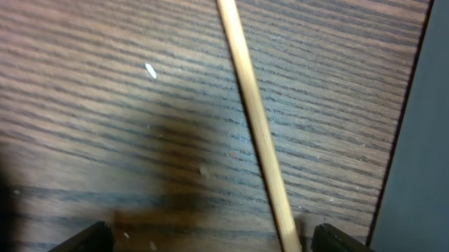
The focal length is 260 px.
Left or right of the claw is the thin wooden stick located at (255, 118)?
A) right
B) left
A) right
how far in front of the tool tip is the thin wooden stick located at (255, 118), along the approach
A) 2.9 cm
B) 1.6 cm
A) 2.9 cm
